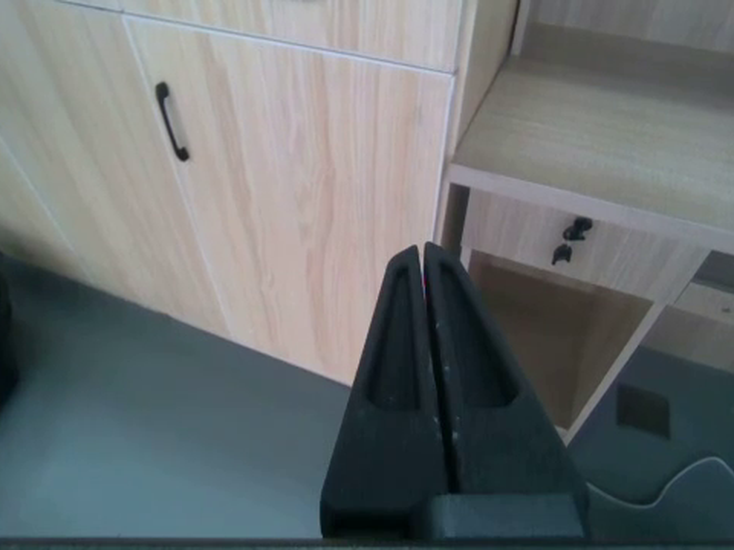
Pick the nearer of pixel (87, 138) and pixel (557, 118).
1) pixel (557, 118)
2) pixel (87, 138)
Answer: 1
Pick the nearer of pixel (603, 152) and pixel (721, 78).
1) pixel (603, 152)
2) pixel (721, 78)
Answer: 1
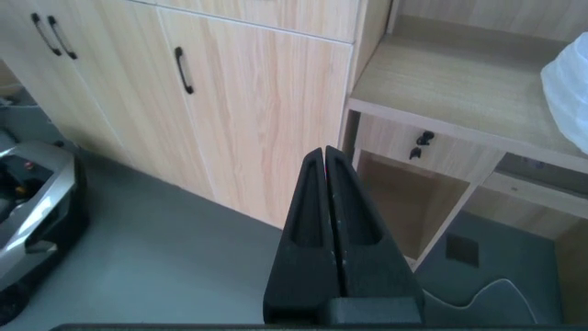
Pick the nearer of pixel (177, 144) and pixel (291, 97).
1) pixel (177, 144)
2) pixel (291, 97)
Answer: 2
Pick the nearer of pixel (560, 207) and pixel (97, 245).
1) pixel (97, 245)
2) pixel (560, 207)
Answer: 2
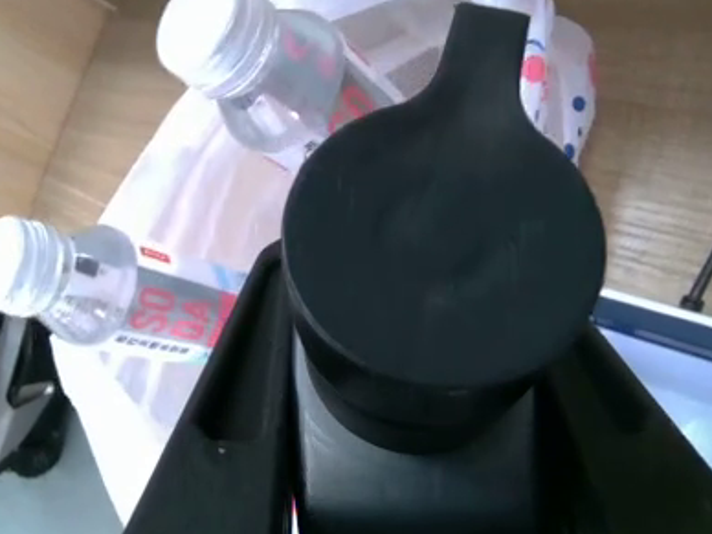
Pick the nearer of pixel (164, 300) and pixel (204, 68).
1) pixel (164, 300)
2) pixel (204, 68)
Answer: 2
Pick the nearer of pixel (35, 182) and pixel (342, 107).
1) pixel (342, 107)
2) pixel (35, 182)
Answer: 1
